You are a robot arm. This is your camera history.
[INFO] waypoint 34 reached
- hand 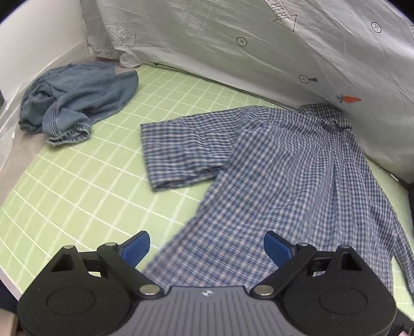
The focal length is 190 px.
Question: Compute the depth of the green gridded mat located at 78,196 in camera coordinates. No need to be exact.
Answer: 26 centimeters

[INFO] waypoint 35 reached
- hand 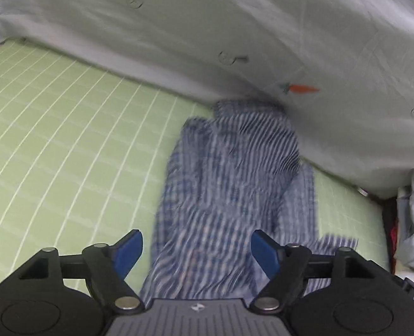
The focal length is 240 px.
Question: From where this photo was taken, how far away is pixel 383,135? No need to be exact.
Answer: 39 centimeters

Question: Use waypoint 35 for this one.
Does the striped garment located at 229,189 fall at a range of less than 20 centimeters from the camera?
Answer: No

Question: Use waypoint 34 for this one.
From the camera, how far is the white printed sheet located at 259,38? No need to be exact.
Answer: 37 centimeters

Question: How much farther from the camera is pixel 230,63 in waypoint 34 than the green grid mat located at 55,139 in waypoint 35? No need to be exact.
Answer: 18 centimeters

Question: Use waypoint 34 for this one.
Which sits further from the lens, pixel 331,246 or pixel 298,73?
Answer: Pixel 298,73

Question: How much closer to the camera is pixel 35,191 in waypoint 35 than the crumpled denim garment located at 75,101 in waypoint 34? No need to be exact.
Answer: 10 centimeters

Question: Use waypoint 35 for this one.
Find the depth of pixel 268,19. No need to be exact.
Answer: 28 centimeters

